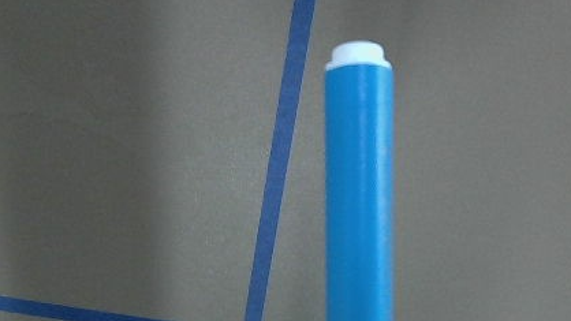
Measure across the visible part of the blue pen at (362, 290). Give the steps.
Actual span ≈ 1.3 cm
Edge pixels: (327, 290), (391, 290)
Apparent span = 391 − 327 = 64 px
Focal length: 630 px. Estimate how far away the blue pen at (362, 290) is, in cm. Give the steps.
Depth = focal length × actual span / apparent span = 630 × 1.3 / 64 = 12.8 cm
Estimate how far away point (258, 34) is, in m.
0.30
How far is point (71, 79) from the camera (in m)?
0.31
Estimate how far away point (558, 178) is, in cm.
32.9
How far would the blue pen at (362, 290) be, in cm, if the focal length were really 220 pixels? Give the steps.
Depth = focal length × actual span / apparent span = 220 × 1.3 / 64 = 4.5 cm
